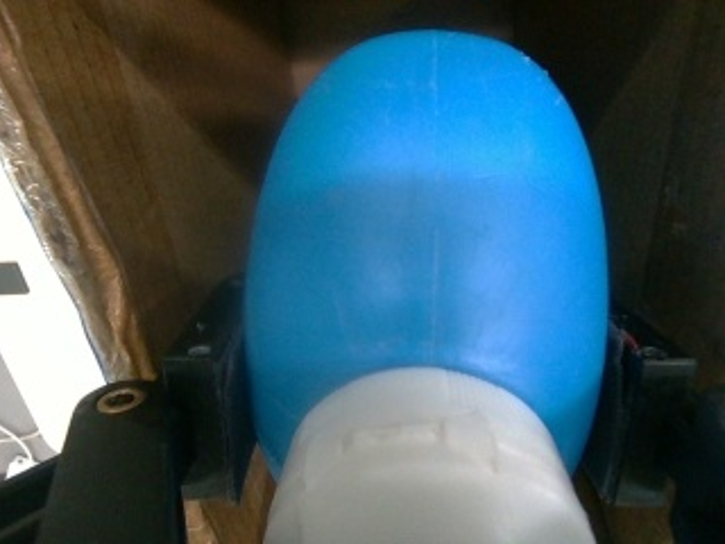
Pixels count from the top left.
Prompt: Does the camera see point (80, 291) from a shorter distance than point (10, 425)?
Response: yes

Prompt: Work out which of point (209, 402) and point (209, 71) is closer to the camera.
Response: point (209, 402)

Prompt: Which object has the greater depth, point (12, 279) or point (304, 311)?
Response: point (12, 279)

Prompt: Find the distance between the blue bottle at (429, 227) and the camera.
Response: approx. 70 mm

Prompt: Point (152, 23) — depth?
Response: approx. 94 mm

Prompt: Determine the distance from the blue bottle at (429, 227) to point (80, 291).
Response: approx. 52 mm

